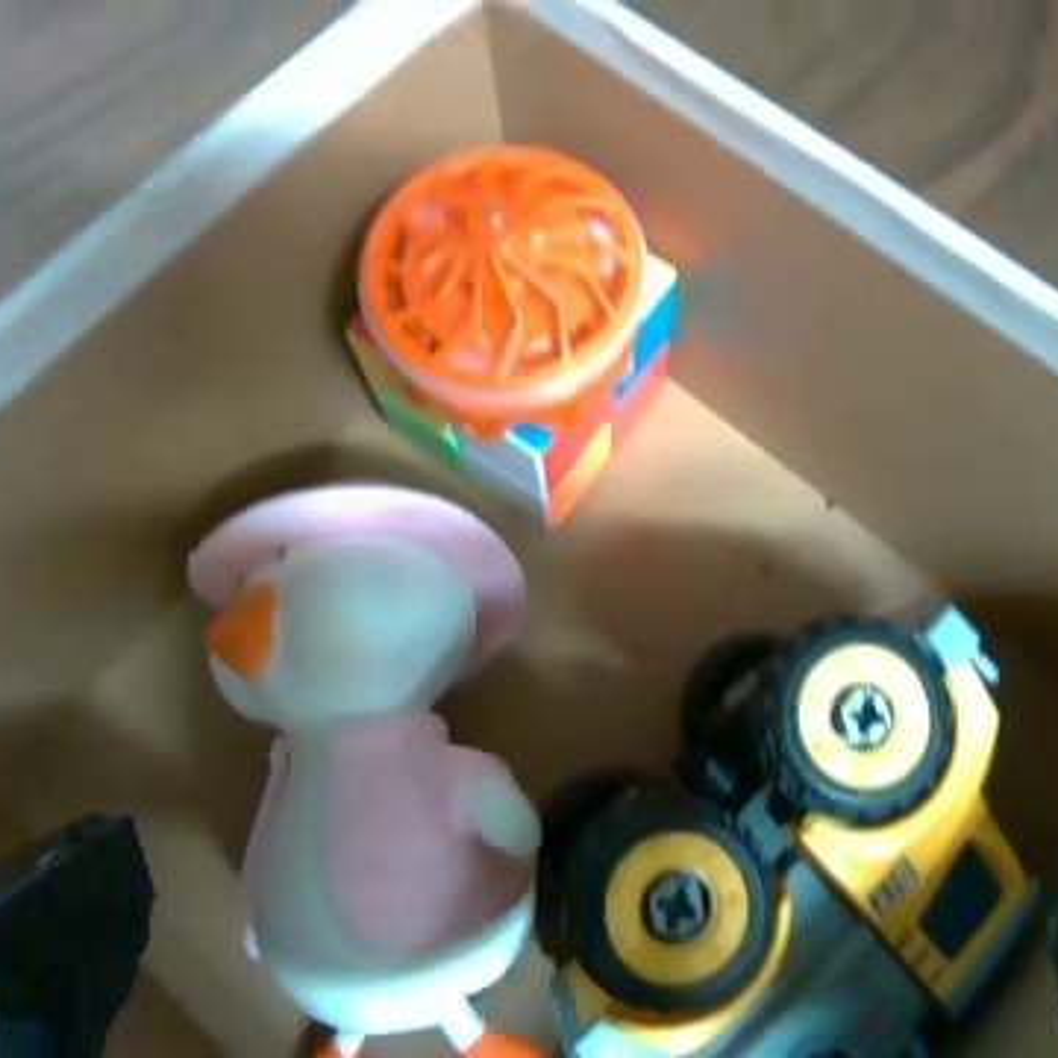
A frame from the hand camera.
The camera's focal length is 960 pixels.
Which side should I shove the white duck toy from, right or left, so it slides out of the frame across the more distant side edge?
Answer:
left
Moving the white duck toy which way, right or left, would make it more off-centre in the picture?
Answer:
left
